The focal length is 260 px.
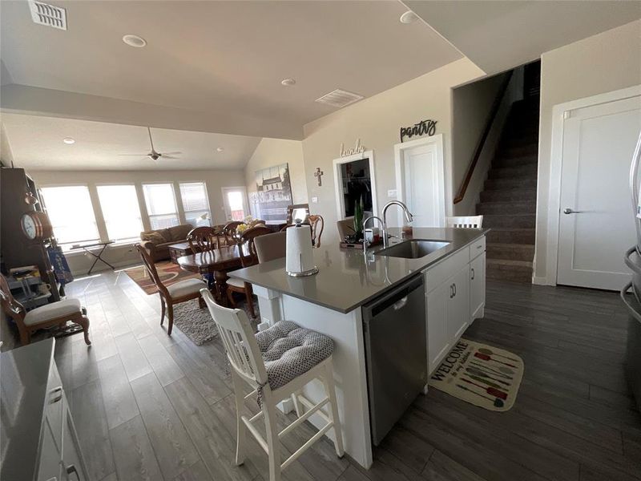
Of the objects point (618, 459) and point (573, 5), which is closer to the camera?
point (618, 459)

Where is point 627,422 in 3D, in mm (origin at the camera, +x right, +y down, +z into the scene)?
(1601, 945, 1357)

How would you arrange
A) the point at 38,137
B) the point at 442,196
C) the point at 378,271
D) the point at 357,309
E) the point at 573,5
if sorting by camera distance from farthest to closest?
the point at 38,137 → the point at 442,196 → the point at 573,5 → the point at 378,271 → the point at 357,309

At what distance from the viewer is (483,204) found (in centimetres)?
432

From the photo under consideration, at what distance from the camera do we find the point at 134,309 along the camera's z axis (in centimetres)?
375

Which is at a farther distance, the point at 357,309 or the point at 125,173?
the point at 125,173

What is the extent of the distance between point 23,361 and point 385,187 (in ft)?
14.7

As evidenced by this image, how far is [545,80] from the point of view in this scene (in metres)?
2.86

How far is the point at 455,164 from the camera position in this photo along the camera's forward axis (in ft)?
12.6

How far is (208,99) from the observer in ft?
12.5

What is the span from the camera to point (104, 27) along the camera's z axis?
2.29 m

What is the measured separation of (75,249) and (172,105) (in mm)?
5177

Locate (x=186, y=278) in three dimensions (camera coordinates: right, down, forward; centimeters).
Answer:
(-261, 74, 506)

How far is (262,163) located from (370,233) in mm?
7179

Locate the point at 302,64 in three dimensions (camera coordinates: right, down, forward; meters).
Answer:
(-0.22, -2.11, 3.13)

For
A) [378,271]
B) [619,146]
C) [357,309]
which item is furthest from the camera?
[619,146]

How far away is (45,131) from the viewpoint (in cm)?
495

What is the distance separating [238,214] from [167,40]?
731 cm

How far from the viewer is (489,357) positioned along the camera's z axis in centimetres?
194

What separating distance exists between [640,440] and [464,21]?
2.82m

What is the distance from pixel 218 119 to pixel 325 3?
3.01m

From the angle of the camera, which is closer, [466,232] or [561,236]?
[466,232]

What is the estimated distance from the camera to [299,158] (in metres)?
7.17
